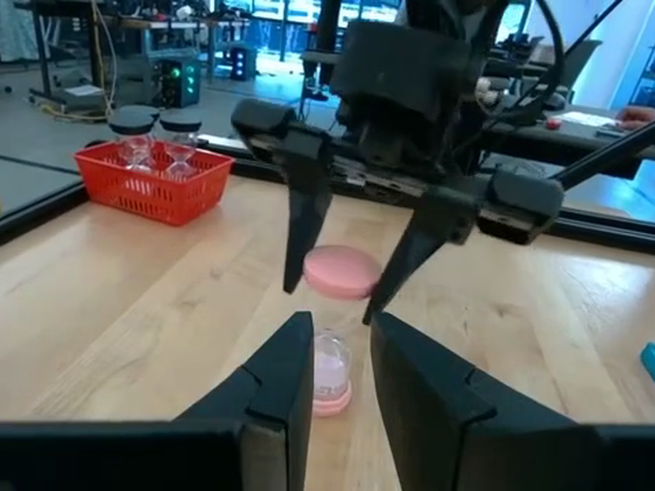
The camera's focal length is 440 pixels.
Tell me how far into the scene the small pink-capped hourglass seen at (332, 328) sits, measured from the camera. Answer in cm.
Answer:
35.6 cm from the camera.
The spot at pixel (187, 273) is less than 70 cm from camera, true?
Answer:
yes
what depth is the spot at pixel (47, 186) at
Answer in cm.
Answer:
The spot at pixel (47, 186) sits about 244.0 cm away.
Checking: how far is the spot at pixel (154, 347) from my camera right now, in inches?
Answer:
It's about 12.0 in away.
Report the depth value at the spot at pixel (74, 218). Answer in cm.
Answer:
45.5 cm or so.
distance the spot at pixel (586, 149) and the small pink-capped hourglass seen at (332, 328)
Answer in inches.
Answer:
My estimate is 28.7 in.
